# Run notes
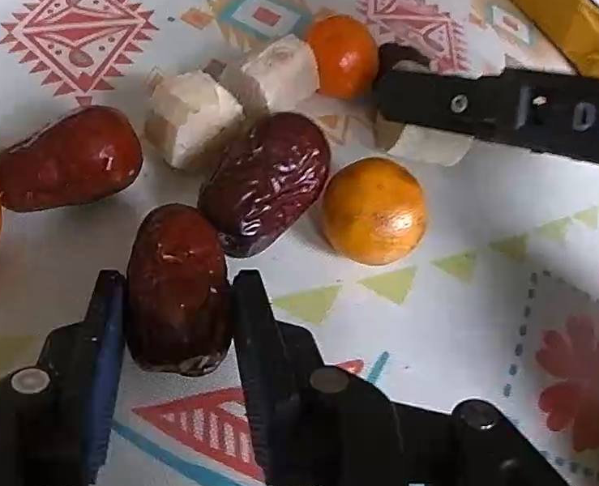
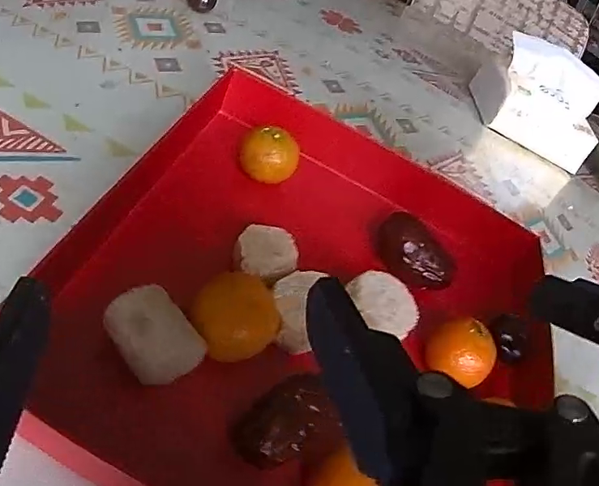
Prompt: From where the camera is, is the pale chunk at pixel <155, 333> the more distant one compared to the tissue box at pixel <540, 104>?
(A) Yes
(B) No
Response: (B) No

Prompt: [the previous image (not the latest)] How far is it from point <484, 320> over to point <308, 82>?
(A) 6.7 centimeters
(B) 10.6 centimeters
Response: (B) 10.6 centimeters

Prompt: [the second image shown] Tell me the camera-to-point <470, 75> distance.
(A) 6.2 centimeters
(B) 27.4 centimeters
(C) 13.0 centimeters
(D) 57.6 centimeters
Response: (D) 57.6 centimeters

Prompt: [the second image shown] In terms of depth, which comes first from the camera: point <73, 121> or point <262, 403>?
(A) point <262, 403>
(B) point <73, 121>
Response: (A) point <262, 403>

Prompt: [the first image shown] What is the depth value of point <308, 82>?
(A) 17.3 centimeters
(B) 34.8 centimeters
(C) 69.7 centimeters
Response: (A) 17.3 centimeters

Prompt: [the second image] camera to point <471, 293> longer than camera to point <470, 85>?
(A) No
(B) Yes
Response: (A) No

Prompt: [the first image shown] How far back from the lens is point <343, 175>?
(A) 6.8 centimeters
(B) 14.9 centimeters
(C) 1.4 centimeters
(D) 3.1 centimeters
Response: (B) 14.9 centimeters

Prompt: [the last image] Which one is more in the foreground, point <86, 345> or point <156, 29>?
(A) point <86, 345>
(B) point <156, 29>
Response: (A) point <86, 345>

